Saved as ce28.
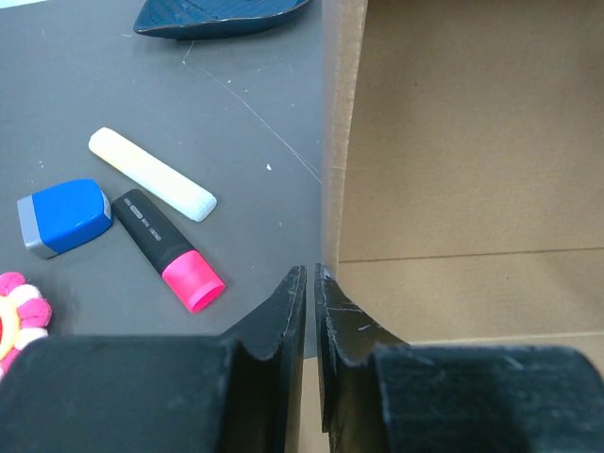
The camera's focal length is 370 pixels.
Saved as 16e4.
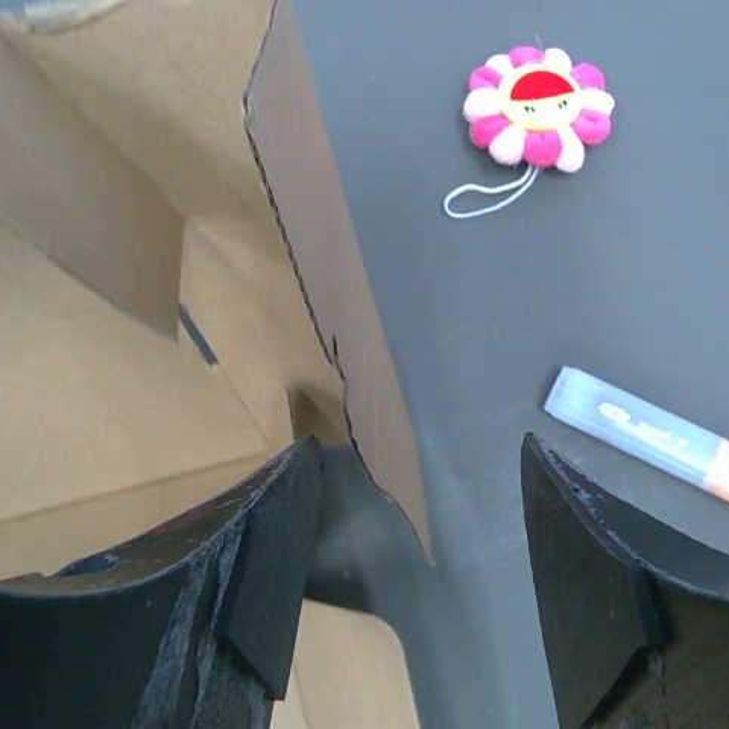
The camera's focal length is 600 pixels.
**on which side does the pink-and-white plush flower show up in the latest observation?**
right

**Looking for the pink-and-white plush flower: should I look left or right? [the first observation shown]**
left

